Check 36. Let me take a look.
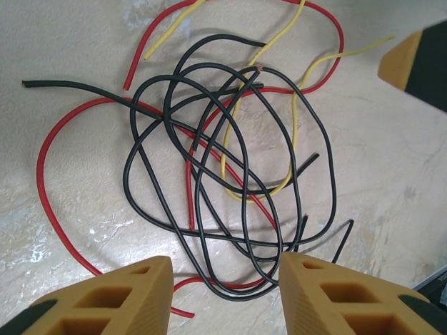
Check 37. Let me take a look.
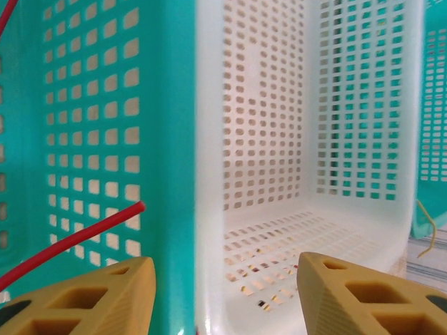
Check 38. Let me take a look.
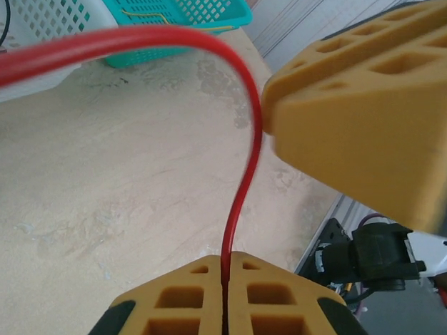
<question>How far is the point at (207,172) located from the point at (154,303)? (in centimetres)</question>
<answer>about 34.5 cm</answer>
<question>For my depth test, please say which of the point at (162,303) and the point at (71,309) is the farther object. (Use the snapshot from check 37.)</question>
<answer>the point at (162,303)</answer>
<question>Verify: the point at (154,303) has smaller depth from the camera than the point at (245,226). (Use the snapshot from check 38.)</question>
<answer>yes</answer>
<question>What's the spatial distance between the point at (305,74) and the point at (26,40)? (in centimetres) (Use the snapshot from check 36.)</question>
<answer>about 19.0 cm</answer>
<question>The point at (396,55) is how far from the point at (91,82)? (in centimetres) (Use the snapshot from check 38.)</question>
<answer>about 36.4 cm</answer>
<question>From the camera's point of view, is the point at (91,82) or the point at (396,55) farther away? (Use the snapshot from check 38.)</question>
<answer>the point at (91,82)</answer>
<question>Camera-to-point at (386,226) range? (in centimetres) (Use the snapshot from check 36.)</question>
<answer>about 30.5 cm</answer>
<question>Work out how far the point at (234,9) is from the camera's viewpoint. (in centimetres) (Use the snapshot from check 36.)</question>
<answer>about 19.1 cm</answer>
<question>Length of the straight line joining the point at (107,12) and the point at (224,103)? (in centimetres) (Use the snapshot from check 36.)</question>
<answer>about 8.9 cm</answer>
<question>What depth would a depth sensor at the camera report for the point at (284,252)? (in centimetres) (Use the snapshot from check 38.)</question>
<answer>about 43.8 cm</answer>
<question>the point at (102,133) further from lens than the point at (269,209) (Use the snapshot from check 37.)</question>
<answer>no</answer>
